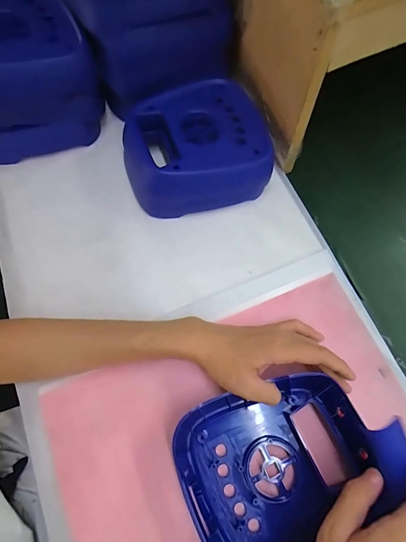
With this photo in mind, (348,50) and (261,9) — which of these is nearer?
(348,50)

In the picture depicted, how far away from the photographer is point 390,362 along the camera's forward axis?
342 mm

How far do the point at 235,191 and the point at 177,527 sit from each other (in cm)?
37.0

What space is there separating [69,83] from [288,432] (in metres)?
0.470

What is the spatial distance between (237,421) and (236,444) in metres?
0.022

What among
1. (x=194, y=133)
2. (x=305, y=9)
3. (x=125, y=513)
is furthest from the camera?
(x=194, y=133)

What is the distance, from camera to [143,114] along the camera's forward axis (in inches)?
15.28

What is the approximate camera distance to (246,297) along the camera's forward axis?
374 millimetres

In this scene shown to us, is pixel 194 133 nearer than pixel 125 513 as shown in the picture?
No

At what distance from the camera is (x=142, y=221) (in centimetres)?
41.8

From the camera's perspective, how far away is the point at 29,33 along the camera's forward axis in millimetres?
354

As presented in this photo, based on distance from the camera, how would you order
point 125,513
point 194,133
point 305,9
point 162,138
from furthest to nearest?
point 162,138 → point 194,133 → point 125,513 → point 305,9

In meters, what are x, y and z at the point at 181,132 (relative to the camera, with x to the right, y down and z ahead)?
(-0.027, -0.169, 0.384)

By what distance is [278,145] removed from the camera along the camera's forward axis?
404 mm

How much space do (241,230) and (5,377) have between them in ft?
1.023

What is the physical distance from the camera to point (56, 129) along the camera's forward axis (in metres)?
0.430

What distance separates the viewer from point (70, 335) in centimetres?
31.4

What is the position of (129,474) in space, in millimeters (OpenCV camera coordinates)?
(-78, 215, 324)

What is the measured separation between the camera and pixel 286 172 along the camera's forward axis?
17.13 inches

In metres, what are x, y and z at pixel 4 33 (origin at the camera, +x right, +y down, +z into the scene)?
(-0.231, -0.275, 0.364)

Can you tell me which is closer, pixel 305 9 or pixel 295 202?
pixel 305 9

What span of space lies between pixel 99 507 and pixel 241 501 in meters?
0.143

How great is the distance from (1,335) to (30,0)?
0.389 metres
